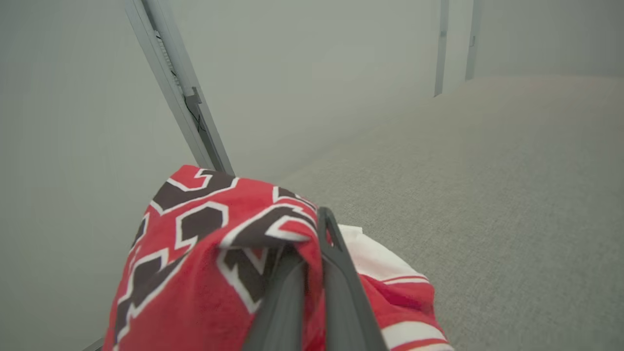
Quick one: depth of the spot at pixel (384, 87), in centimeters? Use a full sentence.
Seen from the camera, the spot at pixel (384, 87) lies at a depth of 87.8 cm.
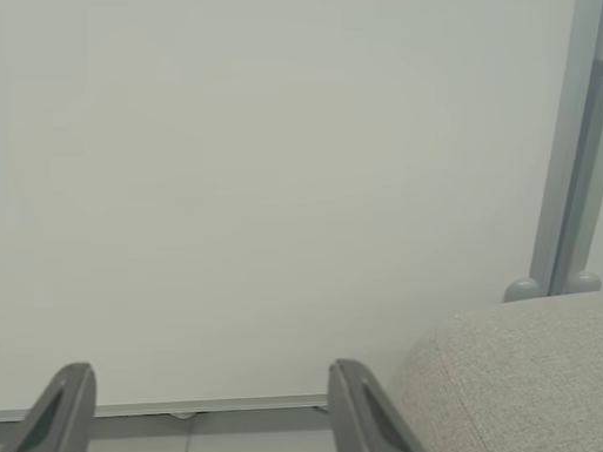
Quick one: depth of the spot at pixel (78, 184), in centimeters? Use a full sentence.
Seen from the camera, the spot at pixel (78, 184) lies at a depth of 68.3 cm.
